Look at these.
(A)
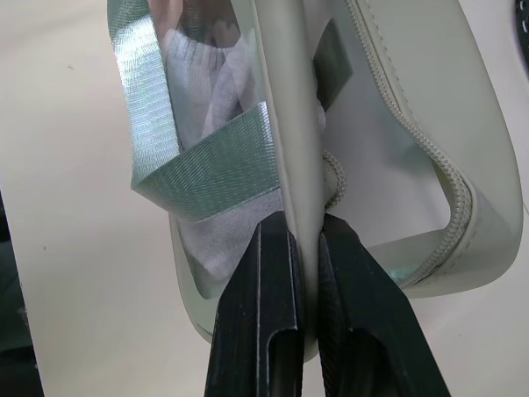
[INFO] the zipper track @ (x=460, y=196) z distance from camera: 86mm
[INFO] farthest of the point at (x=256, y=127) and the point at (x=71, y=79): the point at (x=71, y=79)
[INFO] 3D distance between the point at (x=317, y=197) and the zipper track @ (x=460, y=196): 38mm
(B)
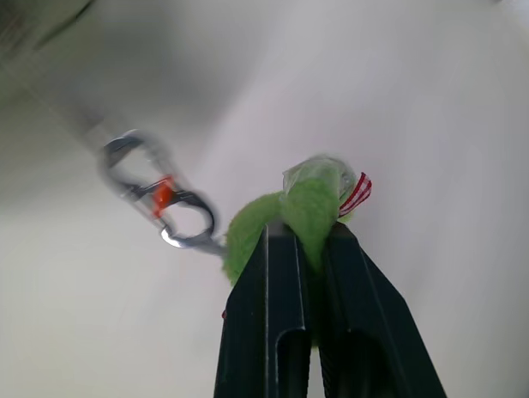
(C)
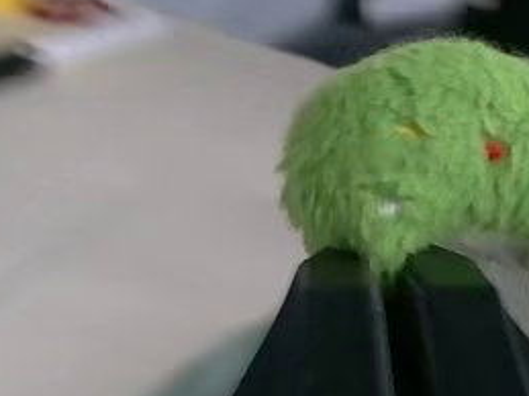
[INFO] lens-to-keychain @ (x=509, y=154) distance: 103mm
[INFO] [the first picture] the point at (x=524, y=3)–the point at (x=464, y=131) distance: 380mm
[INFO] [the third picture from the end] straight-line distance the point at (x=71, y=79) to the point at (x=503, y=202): 252mm
